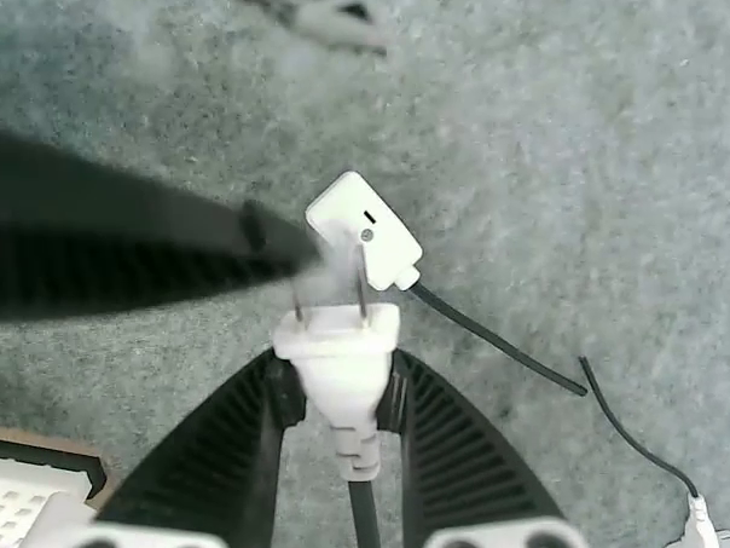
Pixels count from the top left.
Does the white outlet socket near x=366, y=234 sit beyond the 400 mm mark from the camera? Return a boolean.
false
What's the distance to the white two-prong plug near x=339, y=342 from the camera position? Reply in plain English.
The camera is 106 mm from the white two-prong plug near x=339, y=342.
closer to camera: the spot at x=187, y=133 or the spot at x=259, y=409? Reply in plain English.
The spot at x=259, y=409 is closer to the camera.
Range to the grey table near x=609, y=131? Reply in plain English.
About 266 mm from the camera.
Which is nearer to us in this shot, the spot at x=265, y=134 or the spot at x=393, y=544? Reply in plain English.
It's the spot at x=265, y=134.
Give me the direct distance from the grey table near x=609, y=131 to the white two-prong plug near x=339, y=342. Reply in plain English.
Around 219 mm.
